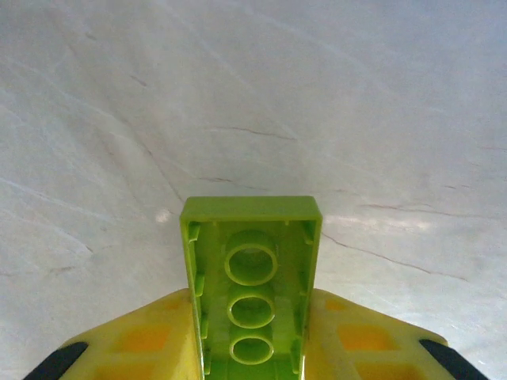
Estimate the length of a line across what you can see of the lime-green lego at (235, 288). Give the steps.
True span ≈ 3.2 cm
Edges: (190, 288), (312, 288)
Span in pixels = 312 − 190 = 122 px
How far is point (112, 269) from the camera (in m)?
0.113
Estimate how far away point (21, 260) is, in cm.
11.1
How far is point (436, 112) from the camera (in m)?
0.089
